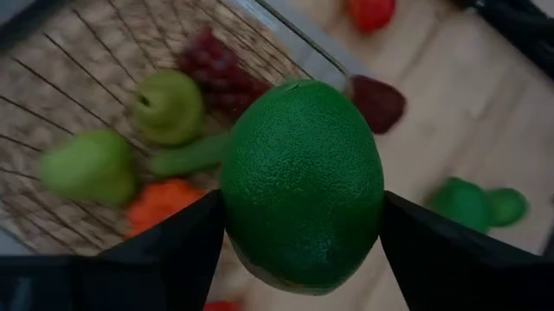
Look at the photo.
[request] Would a coin placed midway between the green fruit at 303,188 and the pear at 85,168 be on the left of the pear at 85,168 in the photo?
[reply] no
[request] If the arm slides the green fruit at 303,188 to the right in the image, does that move it away from or toward the pear at 85,168?
[reply] away from
